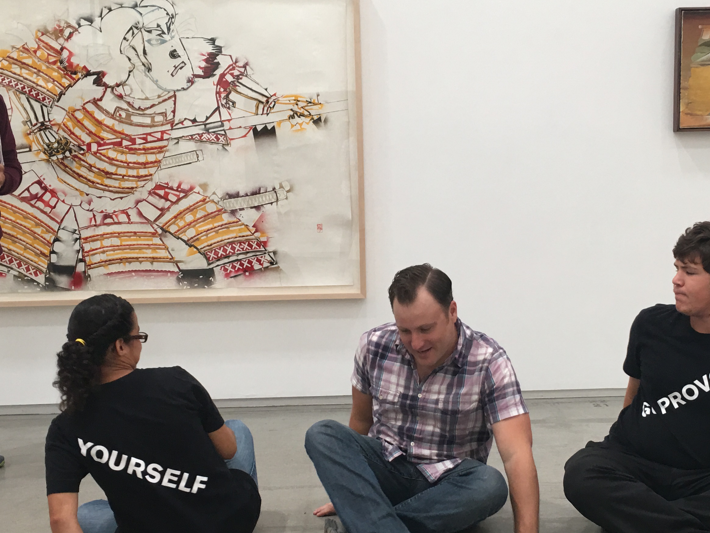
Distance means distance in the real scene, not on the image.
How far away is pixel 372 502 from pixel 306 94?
228cm

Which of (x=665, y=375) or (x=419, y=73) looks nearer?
(x=665, y=375)

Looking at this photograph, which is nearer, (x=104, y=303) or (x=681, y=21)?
(x=104, y=303)

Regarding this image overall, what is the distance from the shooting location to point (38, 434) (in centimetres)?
381

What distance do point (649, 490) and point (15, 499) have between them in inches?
83.2

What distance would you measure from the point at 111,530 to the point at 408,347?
3.15ft

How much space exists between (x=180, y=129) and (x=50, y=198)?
0.67 m

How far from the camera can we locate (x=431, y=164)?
3.99 meters

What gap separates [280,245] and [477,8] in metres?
1.42

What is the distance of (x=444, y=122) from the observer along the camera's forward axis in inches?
156

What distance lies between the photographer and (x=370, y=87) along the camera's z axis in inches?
157

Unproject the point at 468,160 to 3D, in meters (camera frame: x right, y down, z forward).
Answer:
(0.53, -0.50, 3.98)

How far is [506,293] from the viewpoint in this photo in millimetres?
4038

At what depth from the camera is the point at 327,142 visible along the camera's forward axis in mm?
3974

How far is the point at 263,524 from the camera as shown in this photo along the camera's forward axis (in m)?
2.67

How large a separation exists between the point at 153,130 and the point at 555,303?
203 centimetres

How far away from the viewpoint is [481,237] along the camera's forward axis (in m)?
4.01

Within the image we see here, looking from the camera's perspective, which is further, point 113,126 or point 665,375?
point 113,126

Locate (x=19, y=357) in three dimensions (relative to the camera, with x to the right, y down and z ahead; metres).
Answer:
(-1.55, 0.42, 4.11)

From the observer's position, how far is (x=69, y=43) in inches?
156

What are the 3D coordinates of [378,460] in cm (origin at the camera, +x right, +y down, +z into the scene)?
(7, 54, 236)
